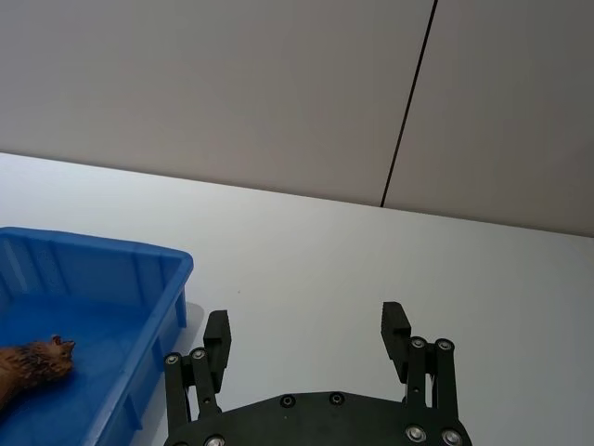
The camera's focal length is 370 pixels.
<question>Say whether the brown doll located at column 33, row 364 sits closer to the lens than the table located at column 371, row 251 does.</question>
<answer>yes</answer>
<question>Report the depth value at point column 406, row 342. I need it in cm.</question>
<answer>roughly 15.2 centimeters</answer>
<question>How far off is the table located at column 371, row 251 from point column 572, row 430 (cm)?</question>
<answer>roughly 25.2 centimeters</answer>
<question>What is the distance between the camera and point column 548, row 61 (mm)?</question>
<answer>roughly 427 millimeters</answer>
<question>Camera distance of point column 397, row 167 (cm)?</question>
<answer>roughly 52.6 centimeters</answer>
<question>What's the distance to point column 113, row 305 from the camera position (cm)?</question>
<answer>roughly 34.8 centimeters</answer>
